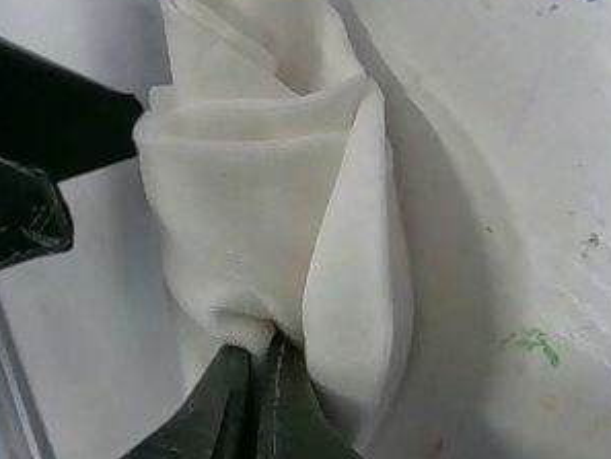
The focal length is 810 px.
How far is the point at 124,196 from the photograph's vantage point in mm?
236

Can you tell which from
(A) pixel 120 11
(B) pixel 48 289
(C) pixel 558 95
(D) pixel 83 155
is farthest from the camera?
(B) pixel 48 289

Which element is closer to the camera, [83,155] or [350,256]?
[350,256]

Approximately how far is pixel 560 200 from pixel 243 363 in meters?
0.055

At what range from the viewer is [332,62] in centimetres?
13.8

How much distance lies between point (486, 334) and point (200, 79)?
0.207 ft

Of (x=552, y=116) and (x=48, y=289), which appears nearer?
(x=552, y=116)

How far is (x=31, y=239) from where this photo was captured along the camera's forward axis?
5.17 inches

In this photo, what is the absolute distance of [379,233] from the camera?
0.402ft

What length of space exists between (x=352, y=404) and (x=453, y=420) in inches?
0.68

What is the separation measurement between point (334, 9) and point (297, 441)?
0.085 meters

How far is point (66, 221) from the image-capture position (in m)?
0.135

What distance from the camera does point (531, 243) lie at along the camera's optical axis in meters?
0.116

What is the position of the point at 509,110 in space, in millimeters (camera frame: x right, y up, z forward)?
(29, 17, 117)

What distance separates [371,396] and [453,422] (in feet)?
0.051

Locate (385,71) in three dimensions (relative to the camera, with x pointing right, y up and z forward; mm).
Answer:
(14, 27, 139)

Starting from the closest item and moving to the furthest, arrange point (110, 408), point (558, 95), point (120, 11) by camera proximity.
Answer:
point (558, 95)
point (120, 11)
point (110, 408)

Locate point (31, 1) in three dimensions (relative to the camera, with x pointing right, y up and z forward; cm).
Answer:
(-10.0, 8.3, 29.5)

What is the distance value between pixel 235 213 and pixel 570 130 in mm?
54

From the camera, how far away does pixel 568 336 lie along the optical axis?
0.366 ft

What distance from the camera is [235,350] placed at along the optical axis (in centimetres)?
13.6

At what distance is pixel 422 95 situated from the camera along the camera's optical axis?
132 mm
